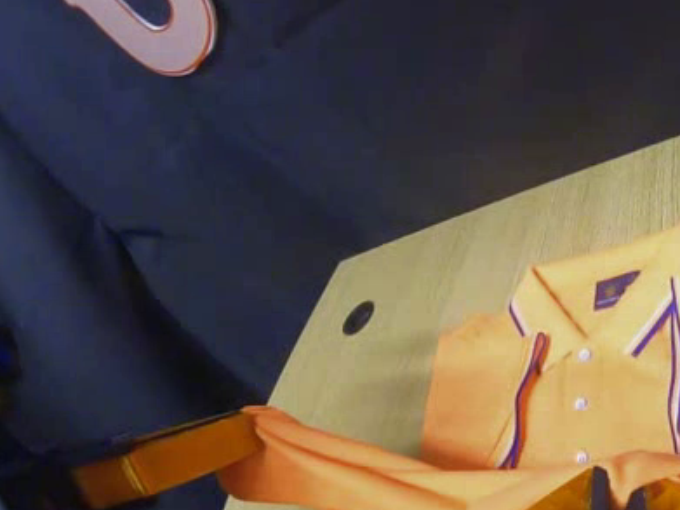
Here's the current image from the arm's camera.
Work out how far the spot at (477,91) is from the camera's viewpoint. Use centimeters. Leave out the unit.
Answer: 49.8
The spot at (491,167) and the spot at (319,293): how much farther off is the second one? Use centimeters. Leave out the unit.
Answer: 35.4
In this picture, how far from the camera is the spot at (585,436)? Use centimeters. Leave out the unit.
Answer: 29.1
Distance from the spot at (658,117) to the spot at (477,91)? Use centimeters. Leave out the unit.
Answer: 17.4
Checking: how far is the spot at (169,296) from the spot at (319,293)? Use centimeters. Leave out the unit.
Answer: 26.2
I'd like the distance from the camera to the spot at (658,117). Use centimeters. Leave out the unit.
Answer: 43.2
